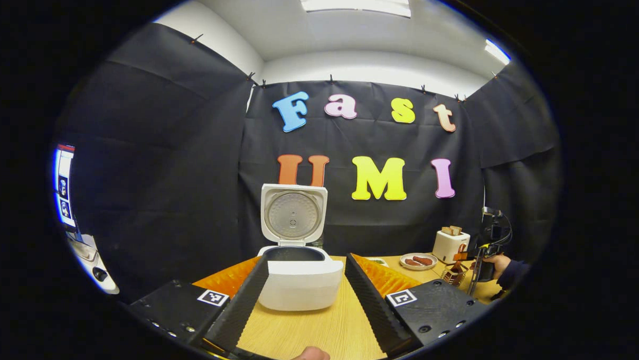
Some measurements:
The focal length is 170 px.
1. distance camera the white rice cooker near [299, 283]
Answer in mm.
Estimated at 303 millimeters.
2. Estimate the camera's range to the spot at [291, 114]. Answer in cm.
Around 106.1 centimeters.
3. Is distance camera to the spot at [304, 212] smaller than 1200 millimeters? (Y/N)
Y
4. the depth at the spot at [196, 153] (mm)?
It's 690 millimeters away.
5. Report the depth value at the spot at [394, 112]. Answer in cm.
About 98.7 centimeters from the camera.
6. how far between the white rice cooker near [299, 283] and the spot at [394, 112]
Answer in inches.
Around 46.3 inches.
